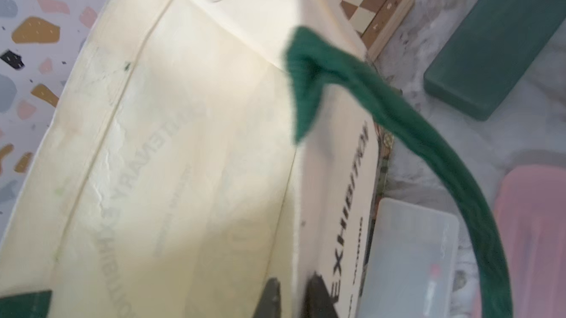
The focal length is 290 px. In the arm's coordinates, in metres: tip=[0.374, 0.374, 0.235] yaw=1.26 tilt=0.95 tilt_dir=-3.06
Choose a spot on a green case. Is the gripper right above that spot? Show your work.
Green case: pixel (524, 13)
Spot straight below the gripper: (403, 268)
Error right in the picture ≈ 0.138 m
Error up in the picture ≈ 0.204 m
Picture right, in the arm's axes = (cos(yaw), sin(yaw)) = (cos(1.26), sin(1.26)) = (0.306, 0.952)
Picture up, in the arm's axes = (-sin(yaw), cos(yaw)) = (-0.952, 0.306)
Move = error right × picture right + error up × picture up = 0.138 × (0.306, 0.952) + 0.204 × (-0.952, 0.306) = (-0.152, 0.194) m
New position = tip + move = (0.374, 0.374) + (-0.152, 0.194) = (0.222, 0.568) m
Distance to move = √((-0.152)² + 0.194²) = 0.246 m
Lined up (within 0.02 m)? 0.246 ≥ 0.02, so no
